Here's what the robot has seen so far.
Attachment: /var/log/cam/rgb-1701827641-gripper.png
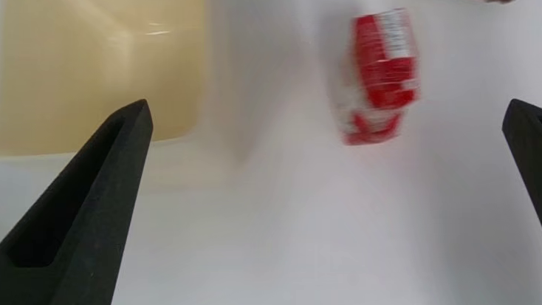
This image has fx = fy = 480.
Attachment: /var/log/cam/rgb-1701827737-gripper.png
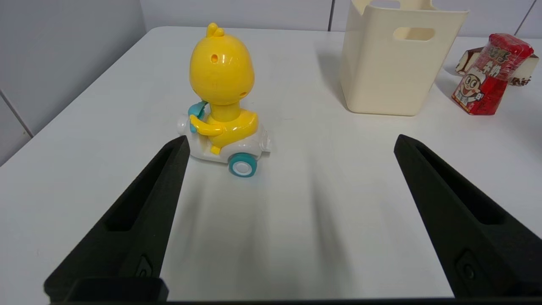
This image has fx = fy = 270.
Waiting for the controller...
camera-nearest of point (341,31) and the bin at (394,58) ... the bin at (394,58)
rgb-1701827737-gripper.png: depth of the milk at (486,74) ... 32.6 centimeters
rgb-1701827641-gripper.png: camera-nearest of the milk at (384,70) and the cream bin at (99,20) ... the milk
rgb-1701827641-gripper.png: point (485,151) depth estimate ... 29.6 centimeters
